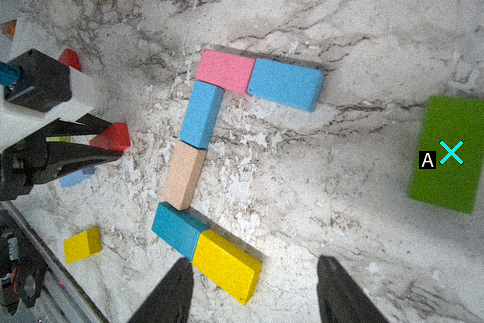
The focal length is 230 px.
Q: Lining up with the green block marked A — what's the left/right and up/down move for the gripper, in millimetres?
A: Right 116 millimetres, up 26 millimetres.
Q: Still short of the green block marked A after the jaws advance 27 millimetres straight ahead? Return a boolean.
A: True
